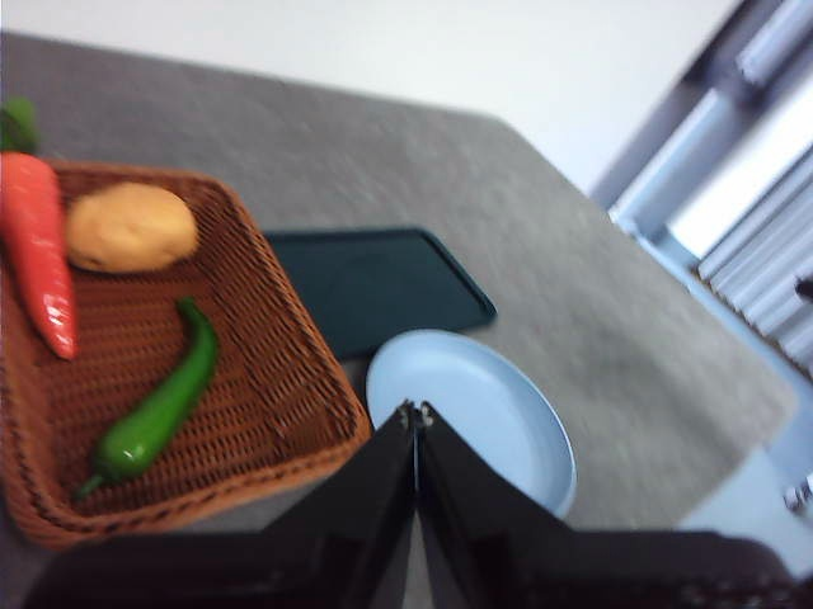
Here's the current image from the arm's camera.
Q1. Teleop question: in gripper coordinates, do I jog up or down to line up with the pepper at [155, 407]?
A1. Down

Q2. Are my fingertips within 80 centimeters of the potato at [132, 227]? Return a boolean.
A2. True

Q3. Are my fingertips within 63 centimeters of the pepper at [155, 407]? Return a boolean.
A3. True

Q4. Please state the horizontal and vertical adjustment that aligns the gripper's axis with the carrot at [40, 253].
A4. Left: 24.2 centimeters, then down: 2.8 centimeters

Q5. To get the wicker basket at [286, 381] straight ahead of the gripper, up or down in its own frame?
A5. Down

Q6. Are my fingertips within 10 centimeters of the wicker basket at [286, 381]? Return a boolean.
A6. False

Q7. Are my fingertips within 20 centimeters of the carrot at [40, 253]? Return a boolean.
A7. False

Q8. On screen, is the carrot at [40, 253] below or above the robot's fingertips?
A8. Above

